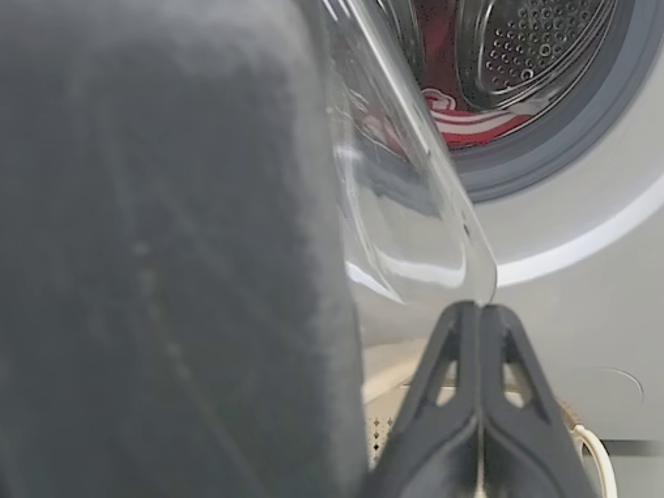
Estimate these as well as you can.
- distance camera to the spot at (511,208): 50.0cm
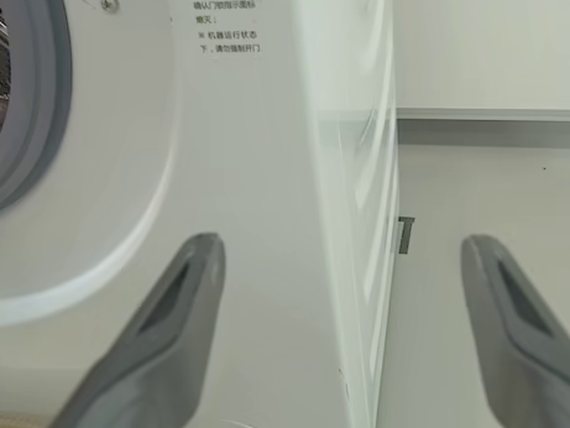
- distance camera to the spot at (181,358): 8.8cm
